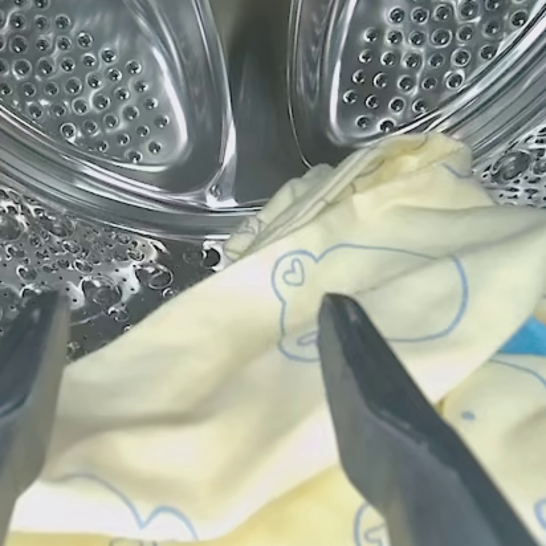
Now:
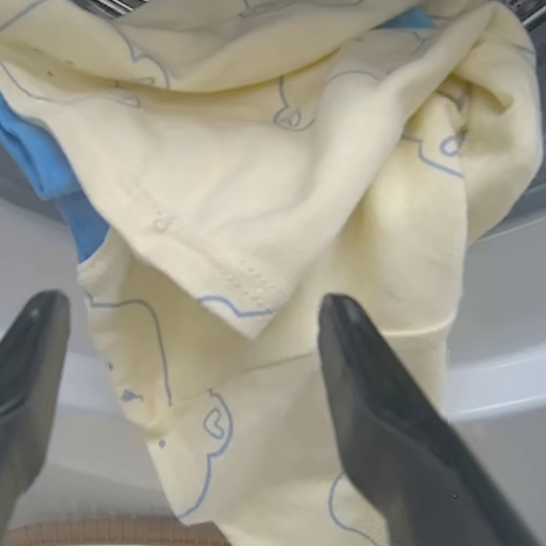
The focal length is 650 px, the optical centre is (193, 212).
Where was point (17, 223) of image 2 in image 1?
out of view
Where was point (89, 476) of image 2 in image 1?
out of view
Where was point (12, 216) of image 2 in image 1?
out of view
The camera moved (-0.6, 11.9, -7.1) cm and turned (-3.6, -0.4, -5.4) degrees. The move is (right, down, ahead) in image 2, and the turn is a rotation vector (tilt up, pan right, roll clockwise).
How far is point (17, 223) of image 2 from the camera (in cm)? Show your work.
Match in image 1: out of view, so can't triangulate
Estimated depth: about 21.8 cm
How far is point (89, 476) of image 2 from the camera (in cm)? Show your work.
Match in image 1: out of view, so can't triangulate
Estimated depth: about 28.7 cm
